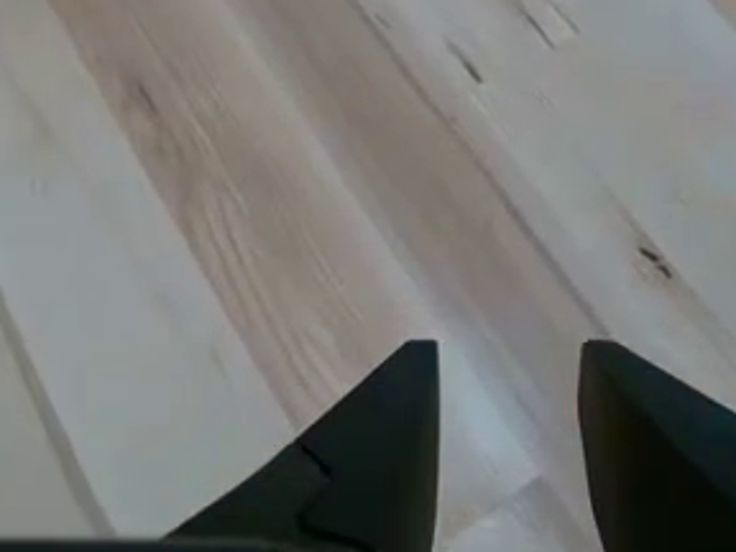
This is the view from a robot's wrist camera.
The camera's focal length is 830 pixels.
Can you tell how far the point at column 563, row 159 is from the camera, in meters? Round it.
Close to 0.23 m.
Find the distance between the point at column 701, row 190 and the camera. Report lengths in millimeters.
Roughly 223 mm from the viewpoint.
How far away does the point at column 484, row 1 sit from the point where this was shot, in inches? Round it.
Roughly 10 in.
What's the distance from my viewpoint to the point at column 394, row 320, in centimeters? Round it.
Estimated at 21 cm.
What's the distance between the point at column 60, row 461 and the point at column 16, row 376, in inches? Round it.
They're about 1 in apart.
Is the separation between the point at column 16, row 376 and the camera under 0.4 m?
Yep.
